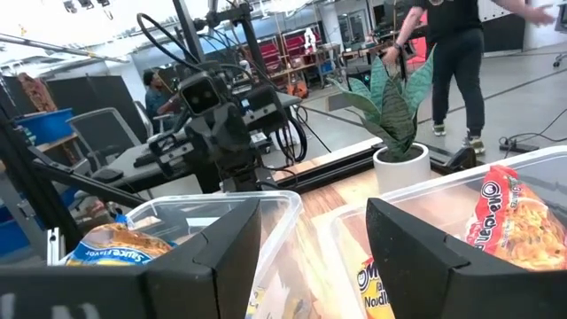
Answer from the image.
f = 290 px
**Question:** Depth reading at the surface at (353, 132) (inches)?
**Answer:** Looks like 122.3 in.

**Question:** For the log: distance between the surface at (353, 132) and the surface at (451, 268) (inches)?
**Answer:** About 123.8 in, straight-line.

**Question:** How far away from the viewer does the surface at (339, 135) sit (inches)?
**Answer:** I'd estimate 124.9 in.

**Question:** Is the distance from the camera to the surface at (407, 296) smaller than the distance from the camera to the surface at (489, 217)?
**Answer:** yes

**Question:** Figure out whether the surface at (198, 150) or the surface at (451, 268) is nearer the camera.
**Answer:** Should be the surface at (451, 268).

**Question:** For the log: distance between the surface at (339, 135) and the surface at (198, 159) (inches)?
**Answer:** Around 113.6 in, point to point.

**Question:** is the surface at (198, 159) closer than 22 in to the camera
**Answer:** yes

